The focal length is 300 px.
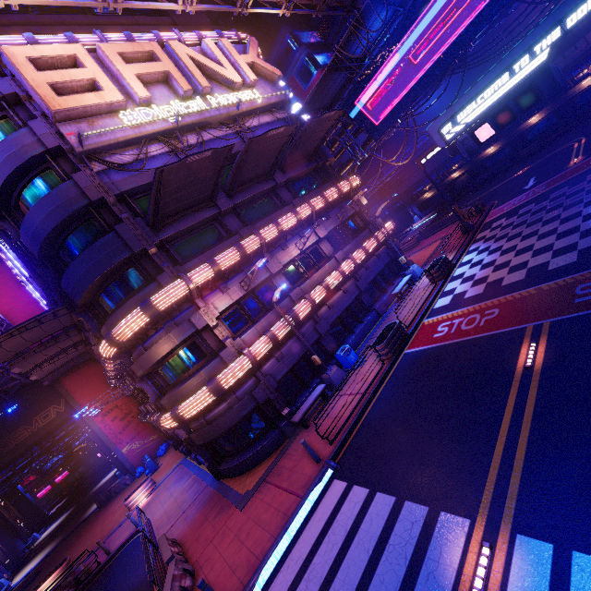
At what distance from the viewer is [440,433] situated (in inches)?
346

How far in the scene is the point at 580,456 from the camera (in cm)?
592

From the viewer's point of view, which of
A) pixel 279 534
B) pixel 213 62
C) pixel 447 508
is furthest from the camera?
pixel 213 62

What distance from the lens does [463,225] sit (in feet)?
77.0

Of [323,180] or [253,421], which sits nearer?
[253,421]

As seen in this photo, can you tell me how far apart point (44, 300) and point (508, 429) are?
93.4 ft

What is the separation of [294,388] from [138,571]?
11.1 m

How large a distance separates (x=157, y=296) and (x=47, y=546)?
37.3 meters

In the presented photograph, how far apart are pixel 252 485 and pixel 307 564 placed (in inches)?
226

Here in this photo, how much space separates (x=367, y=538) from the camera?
7.53 meters

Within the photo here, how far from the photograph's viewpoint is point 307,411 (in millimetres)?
15750

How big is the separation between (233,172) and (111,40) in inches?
394

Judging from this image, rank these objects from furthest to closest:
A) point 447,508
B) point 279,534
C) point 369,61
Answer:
1. point 369,61
2. point 279,534
3. point 447,508

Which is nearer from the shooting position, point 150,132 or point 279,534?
point 279,534

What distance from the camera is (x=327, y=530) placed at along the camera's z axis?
859 centimetres

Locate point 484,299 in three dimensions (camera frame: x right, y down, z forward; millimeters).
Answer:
(8747, 192, 13688)

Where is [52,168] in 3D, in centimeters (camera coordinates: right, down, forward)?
(-1155, -603, 1402)

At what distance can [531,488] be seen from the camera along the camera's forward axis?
6.03m

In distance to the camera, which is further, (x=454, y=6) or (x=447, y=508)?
(x=454, y=6)

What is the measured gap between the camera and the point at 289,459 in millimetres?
12961

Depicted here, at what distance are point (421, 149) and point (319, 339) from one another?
43.5 meters

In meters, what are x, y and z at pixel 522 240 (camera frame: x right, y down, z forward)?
(12.53, -3.04, 16.33)

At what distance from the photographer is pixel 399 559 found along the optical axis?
21.6 feet
